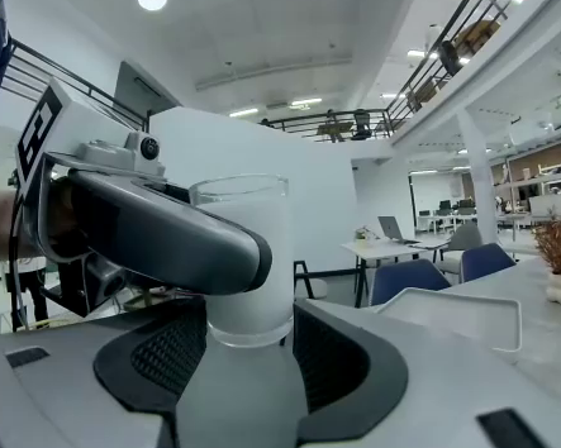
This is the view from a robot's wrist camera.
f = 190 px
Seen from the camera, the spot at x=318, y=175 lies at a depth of 324 centimetres.
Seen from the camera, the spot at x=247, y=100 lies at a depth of 665 centimetres.
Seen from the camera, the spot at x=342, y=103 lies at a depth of 724 centimetres.
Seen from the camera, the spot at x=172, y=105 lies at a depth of 512 centimetres.
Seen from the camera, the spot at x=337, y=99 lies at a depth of 707 centimetres.
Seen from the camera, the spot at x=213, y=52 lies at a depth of 414 centimetres.
